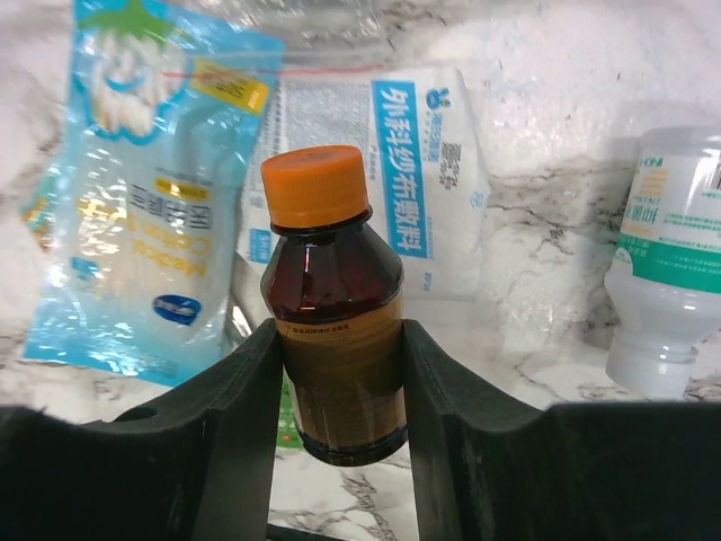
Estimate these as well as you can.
What's the depth to the point at (336, 349) (mm)? Tell me briefly.
About 124 millimeters from the camera.
What's the depth to the point at (204, 435) (mm)? Tell me briefly.
About 74 millimeters from the camera.
What's the depth to the point at (138, 143) (mm)? Tell me briefly.
About 190 millimeters from the camera.
What's the depth to the point at (406, 457) (mm)? Tell me briefly.
About 233 millimeters from the camera.
What's the depth to the point at (525, 222) (mm)? Tell me briefly.
About 198 millimeters from the camera.
